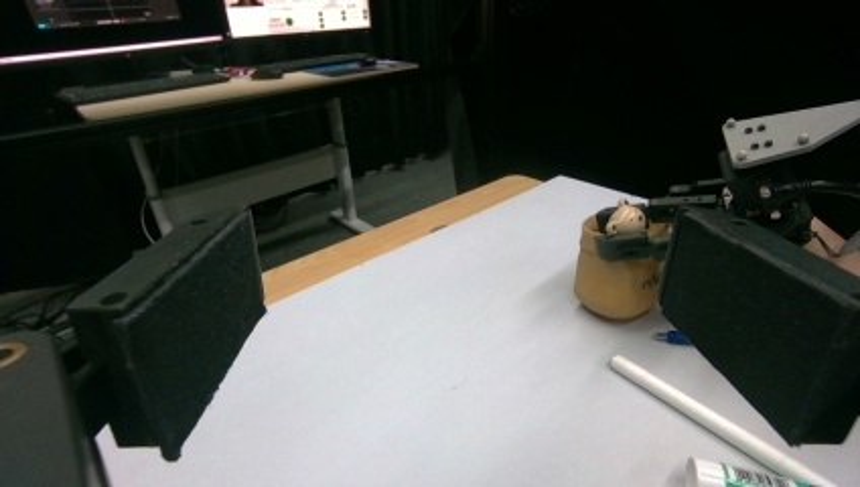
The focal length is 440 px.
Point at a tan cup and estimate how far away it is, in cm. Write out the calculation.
Location: (617, 287)
Opposite edges: (579, 254), (652, 305)
Span in the image = √((652 − 579)² + (305 − 254)²) = 89 px
Actual span ≈ 7.9 cm
Depth = focal length × actual span ÷ span in the image = 440 × 7.9 ÷ 89 = 39.1 cm
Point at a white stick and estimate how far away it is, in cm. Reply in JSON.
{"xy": [727, 431], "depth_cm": 29.3}
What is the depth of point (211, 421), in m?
0.323
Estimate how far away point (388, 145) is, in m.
2.721
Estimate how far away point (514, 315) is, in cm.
42.1
